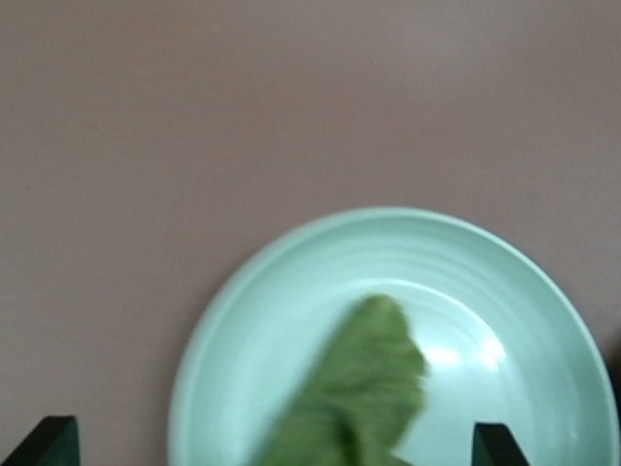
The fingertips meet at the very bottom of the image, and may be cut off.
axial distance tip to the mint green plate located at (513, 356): 0.153 m.
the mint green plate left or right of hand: Right.
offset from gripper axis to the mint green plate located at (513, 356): Right 0.104 m and down 0.026 m.
